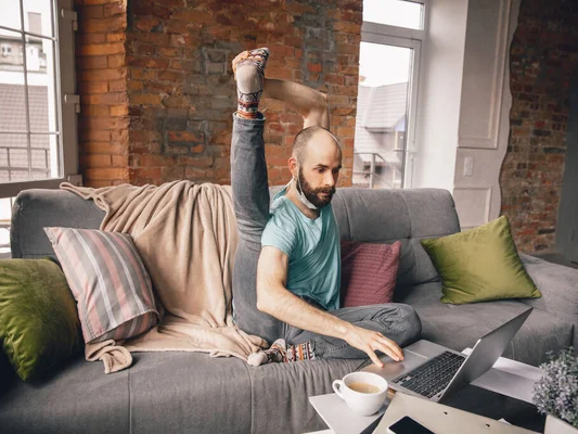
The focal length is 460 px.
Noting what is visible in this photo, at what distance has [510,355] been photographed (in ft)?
5.81

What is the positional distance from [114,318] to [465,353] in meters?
1.08

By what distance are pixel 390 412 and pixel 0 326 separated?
1058 millimetres

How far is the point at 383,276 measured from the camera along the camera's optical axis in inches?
74.7

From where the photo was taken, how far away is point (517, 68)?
13.1ft

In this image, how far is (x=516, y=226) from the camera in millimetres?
4328

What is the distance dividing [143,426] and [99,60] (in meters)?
2.22

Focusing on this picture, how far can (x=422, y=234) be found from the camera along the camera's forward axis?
2.33 m

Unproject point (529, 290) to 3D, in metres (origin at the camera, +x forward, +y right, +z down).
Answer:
(2.09, 1.09, 0.33)

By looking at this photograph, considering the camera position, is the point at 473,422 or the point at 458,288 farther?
the point at 458,288

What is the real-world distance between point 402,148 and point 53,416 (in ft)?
11.6

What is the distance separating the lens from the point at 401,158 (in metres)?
4.14

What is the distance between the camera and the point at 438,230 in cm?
237

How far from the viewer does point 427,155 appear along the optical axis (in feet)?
13.4

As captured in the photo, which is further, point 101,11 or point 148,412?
point 101,11

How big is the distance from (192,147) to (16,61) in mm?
1030

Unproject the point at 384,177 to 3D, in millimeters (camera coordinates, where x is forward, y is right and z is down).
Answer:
(4087, 843, -350)

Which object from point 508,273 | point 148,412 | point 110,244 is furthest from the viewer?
point 508,273

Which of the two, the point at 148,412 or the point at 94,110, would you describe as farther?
the point at 94,110

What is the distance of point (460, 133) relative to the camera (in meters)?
3.83

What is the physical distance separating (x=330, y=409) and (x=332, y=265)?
75cm

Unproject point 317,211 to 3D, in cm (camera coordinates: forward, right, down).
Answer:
(164, 10, -2)

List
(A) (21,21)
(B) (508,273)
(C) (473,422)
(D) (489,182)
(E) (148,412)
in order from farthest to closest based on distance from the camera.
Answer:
(D) (489,182)
(A) (21,21)
(B) (508,273)
(E) (148,412)
(C) (473,422)
